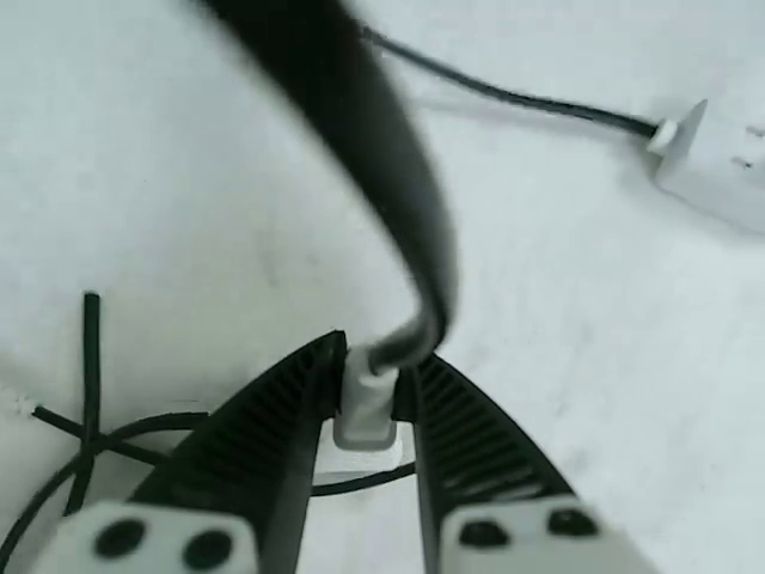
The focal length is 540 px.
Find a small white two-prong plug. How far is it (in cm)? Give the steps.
Location: (361, 419)
Opposite edges: (341, 397), (392, 402)
Size in pixels = √((392 − 341)² + (402 − 397)²) = 51 px
Physical size ≈ 1.2 cm
Distance from the camera = focal length × physical size / size in pixels = 540 × 1.2 / 51 = 12.7 cm
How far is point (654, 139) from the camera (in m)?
0.186
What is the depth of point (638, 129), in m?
0.191
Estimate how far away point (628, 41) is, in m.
0.206
